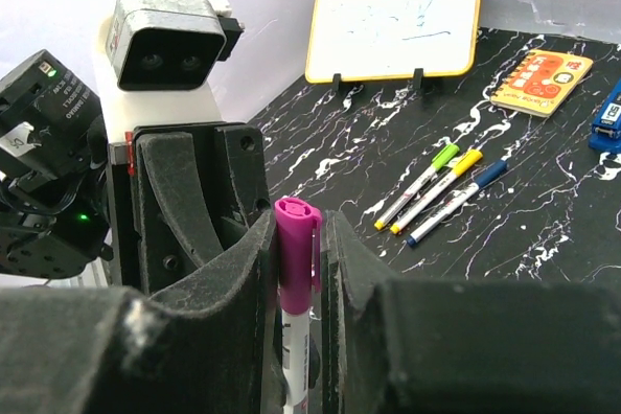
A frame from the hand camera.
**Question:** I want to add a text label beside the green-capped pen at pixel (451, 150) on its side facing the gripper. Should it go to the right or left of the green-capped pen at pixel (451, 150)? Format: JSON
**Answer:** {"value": "left"}

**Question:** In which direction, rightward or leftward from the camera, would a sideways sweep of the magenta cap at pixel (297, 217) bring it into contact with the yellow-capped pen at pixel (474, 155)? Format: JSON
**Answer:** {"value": "rightward"}

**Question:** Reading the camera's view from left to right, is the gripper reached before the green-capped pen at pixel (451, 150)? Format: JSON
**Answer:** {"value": "yes"}

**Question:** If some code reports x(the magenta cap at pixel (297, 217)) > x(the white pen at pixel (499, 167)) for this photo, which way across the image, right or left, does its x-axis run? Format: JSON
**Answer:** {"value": "left"}

